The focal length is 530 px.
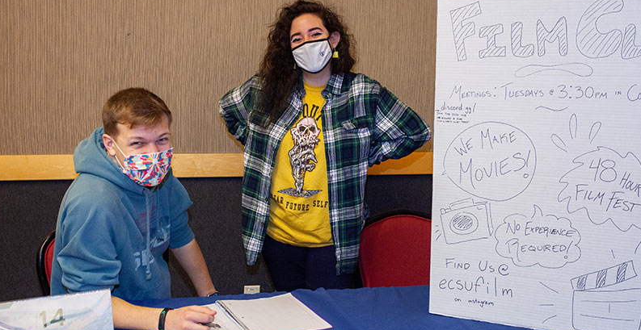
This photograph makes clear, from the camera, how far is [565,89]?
53.1 inches

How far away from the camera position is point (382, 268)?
7.08 feet

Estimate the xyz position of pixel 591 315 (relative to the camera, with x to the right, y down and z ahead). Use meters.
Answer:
(0.68, 0.38, 1.36)

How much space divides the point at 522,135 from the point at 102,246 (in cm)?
110

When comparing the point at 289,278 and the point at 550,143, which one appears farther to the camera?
the point at 289,278

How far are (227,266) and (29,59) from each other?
1.44 m

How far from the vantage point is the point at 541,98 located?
137 cm

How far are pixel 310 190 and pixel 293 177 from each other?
90 millimetres

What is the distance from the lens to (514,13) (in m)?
1.37

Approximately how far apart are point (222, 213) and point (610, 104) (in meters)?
2.04

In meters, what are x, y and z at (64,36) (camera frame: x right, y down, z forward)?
(-1.25, -0.63, 2.58)

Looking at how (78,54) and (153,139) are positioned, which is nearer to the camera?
(153,139)

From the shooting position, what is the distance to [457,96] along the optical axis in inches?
56.4

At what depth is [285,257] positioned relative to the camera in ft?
7.43

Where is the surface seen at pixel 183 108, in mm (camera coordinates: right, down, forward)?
(-717, -297, 2791)

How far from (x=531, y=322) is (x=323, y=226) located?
3.29 feet

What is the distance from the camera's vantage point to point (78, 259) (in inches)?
51.7

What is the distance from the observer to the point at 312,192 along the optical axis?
2213 mm

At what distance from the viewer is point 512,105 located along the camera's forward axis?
1388mm

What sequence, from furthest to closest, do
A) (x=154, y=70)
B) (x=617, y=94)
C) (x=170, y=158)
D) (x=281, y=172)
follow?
(x=154, y=70) > (x=281, y=172) > (x=170, y=158) > (x=617, y=94)

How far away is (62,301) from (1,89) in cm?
188

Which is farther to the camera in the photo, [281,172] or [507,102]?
[281,172]

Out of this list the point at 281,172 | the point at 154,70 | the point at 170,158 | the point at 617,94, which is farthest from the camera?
the point at 154,70
